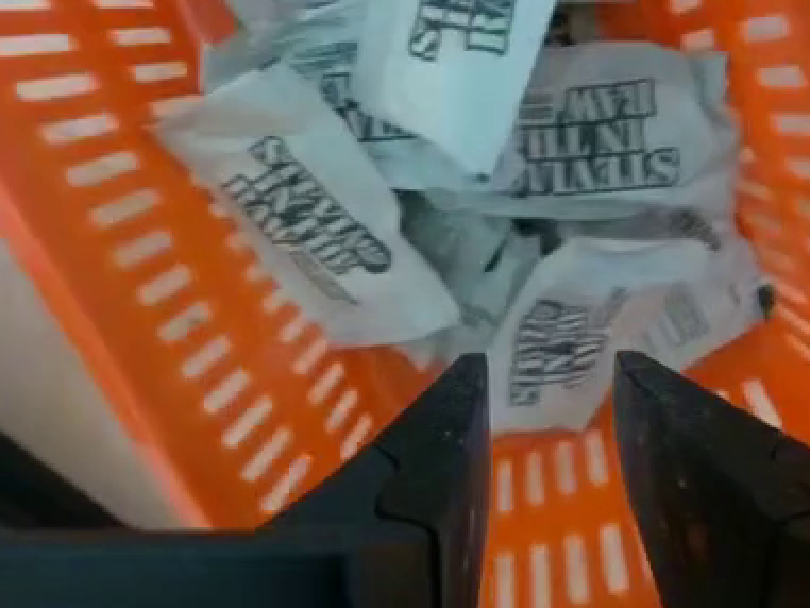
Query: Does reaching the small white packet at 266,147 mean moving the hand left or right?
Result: left
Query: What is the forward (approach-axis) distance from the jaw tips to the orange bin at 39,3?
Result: 18 millimeters
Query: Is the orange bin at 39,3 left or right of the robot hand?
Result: left
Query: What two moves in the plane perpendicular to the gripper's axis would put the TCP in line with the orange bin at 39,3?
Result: left: 80 millimeters, up: 56 millimeters
